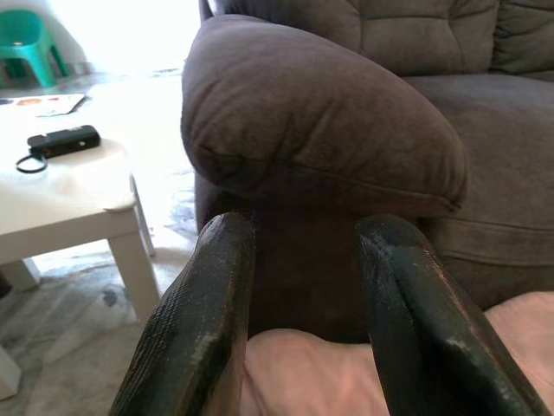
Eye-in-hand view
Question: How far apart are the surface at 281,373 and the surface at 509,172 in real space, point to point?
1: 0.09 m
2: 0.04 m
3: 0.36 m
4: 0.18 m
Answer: 3

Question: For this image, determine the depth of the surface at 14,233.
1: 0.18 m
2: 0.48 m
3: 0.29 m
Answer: 2

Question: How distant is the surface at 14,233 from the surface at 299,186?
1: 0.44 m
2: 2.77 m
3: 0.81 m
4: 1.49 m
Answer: 1

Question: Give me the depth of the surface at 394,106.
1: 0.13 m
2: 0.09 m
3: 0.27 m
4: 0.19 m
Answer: 3

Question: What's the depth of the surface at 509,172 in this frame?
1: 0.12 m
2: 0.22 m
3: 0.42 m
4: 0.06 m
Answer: 3

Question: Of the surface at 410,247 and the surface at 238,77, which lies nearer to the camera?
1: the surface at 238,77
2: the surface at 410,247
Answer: 2

